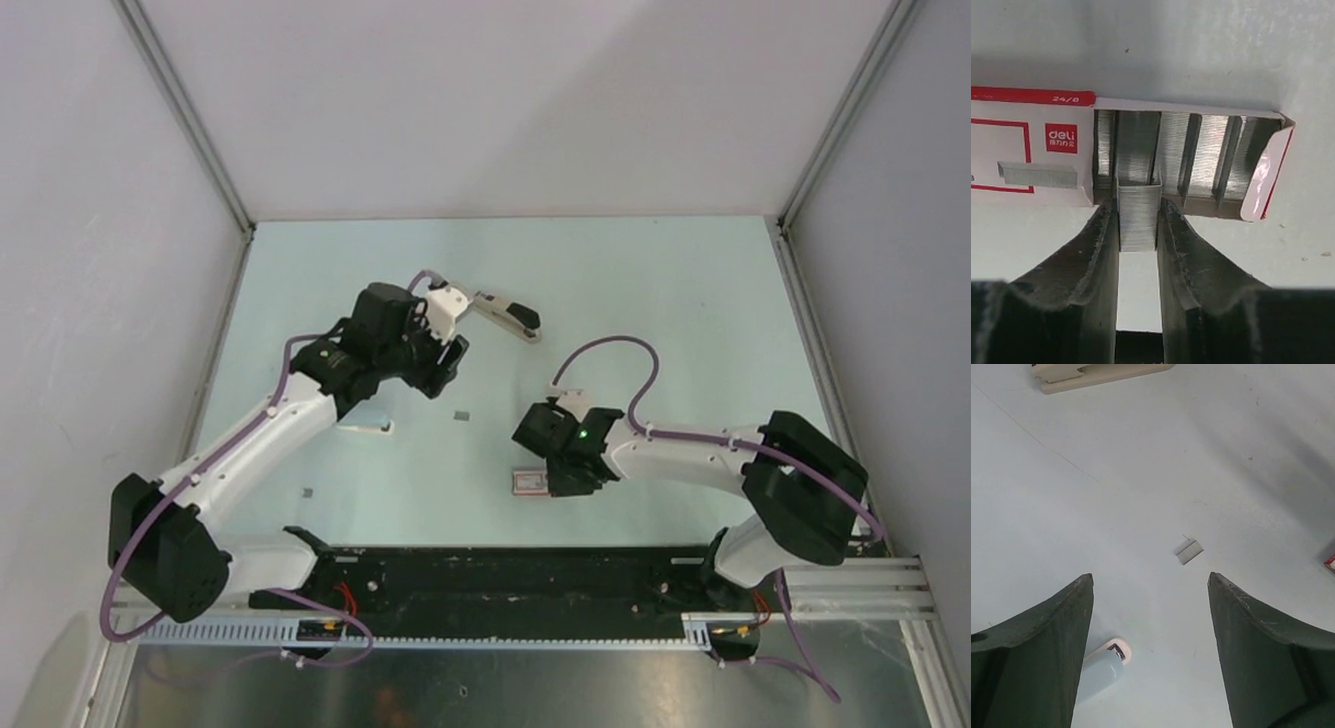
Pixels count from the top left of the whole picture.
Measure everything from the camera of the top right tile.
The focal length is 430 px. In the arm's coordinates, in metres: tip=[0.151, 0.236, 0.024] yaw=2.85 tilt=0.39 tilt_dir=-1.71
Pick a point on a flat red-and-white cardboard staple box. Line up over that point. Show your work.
Flat red-and-white cardboard staple box: at (983, 143)
Where the gripper would land: (1139, 210)
Offset right in the picture ≈ -0.048 m
Offset up in the picture ≈ 0.027 m
Picture right, in the arm's axes = (cos(yaw), sin(yaw)) = (cos(2.85), sin(2.85)) = (-0.958, 0.287)
Picture up, in the arm's axes = (-sin(yaw), cos(yaw)) = (-0.287, -0.958)
Move = offset right · picture right + offset up · picture up = -0.048 · (-0.958, 0.287) + 0.027 · (-0.287, -0.958) = (0.038, -0.040) m
Goal = tip + move = (0.151, 0.236) + (0.038, -0.040) = (0.189, 0.196) m
Distance to move = √(0.038² + (-0.040)²) = 0.055 m
Lined up before the move (within 0.02 m)? 0.055 ≥ 0.02, so no
